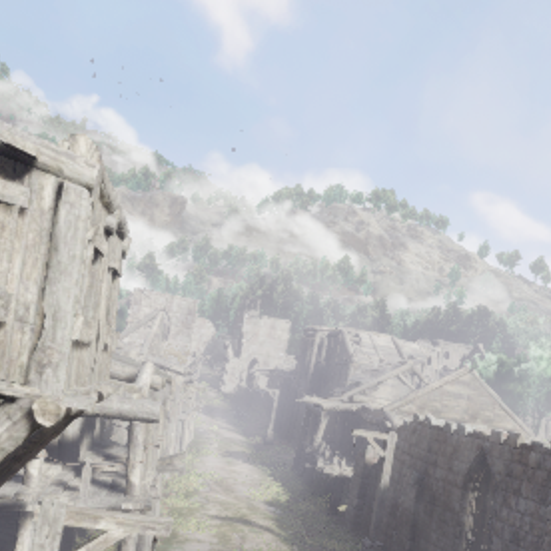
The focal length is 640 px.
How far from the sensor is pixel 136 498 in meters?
15.3

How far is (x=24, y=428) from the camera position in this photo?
23.1ft

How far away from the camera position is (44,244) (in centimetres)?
740

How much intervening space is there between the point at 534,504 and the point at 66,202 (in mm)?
13855

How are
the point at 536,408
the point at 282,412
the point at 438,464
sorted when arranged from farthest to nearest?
the point at 282,412, the point at 536,408, the point at 438,464

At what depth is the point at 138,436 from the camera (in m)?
15.9

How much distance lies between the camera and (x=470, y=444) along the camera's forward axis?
1918 centimetres

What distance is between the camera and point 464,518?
18911mm

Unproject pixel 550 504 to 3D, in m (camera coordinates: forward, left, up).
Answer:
(14.98, -6.77, -5.69)

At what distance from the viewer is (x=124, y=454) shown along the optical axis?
20480mm

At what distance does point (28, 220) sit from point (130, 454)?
32.2 feet

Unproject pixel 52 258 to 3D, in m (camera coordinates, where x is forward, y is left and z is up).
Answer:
(7.33, 2.48, 0.14)

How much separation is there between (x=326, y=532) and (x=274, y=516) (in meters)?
2.29

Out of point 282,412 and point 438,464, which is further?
point 282,412

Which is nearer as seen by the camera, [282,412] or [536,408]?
[536,408]

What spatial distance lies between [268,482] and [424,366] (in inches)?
938

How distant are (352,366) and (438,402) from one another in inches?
655

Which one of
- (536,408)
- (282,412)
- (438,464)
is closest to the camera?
(438,464)

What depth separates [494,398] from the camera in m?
33.6

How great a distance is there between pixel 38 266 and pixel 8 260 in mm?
315

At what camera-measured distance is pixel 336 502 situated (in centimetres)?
2916

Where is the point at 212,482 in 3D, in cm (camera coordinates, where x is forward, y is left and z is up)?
(3132, 308, -1050)
